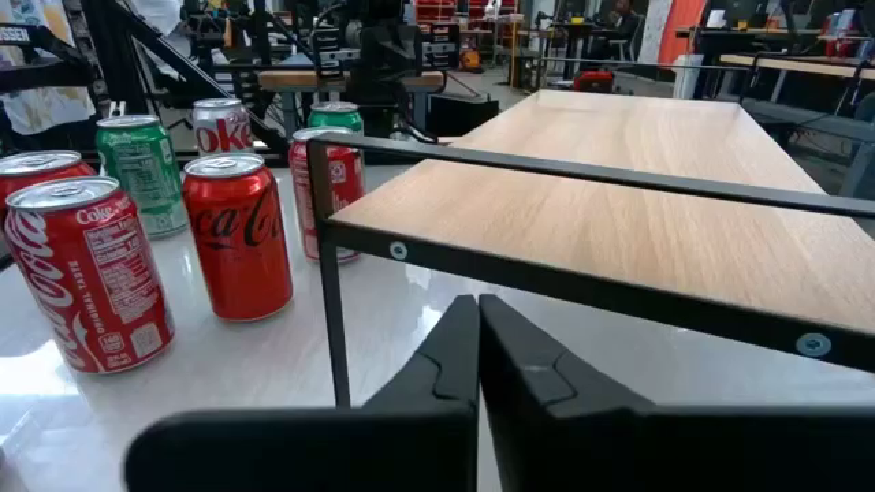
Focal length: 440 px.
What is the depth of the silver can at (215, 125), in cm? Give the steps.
Actual size ≈ 6.2 cm
Edges: (195, 127), (249, 124)
Size in the image = √((249 − 195)² + (127 − 124)²) = 54 px
Depth = focal length × actual size / size in the image = 440 × 6.2 / 54 = 50.5 cm
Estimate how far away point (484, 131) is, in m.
0.300
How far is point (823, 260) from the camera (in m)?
0.147
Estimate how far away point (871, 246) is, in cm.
15.5
